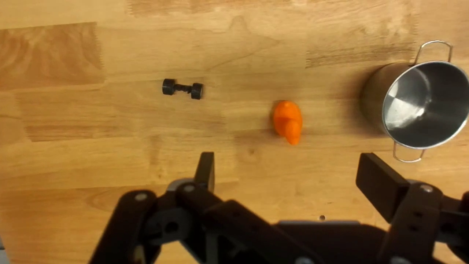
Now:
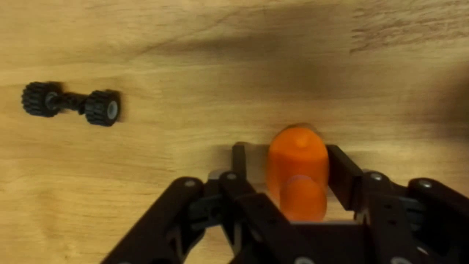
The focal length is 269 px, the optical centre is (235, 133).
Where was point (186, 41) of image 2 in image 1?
[236, 62]
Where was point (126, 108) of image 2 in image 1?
[204, 92]
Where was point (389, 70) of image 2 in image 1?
[321, 76]
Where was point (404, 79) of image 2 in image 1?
[328, 79]
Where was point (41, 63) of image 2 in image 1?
[166, 70]
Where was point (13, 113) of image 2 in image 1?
[146, 94]
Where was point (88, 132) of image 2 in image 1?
[183, 103]
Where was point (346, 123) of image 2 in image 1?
[305, 99]
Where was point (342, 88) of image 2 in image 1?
[302, 83]
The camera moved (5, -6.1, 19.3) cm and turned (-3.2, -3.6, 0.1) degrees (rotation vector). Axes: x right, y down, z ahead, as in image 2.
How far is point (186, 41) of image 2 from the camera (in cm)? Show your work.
Match in image 1: (236, 62)
Lens distortion: small
Without the rotation = (236, 62) rotated by (3.2, 3.6, -0.1) degrees = (253, 45)
Disparity in x = 253 - 186 = 67 px
Pixels from centre = 253 - 235 = 18 px
Depth = (focal length * move right - pixels from centre * move ahead) / disparity = (269 * 5 - 18 * 19.3) / 67 = (1345 - 347.4) / 67 = 997.6 / 67 = 14.9 cm
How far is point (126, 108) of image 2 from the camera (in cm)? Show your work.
Match in image 1: (204, 92)
Lens distortion: small
Without the rotation = (204, 92) rotated by (3.2, 3.6, -0.1) degrees = (221, 77)
Disparity in x = 221 - 126 = 95 px
Pixels from centre = 221 - 235 = -14 px
Depth = (focal length * move right - pixels from centre * move ahead) / disparity = (269 * 5 - (-14) * 19.3) / 95 = (1345 - (-270.2)) / 95 = 1615.2 / 95 = 17.0 cm
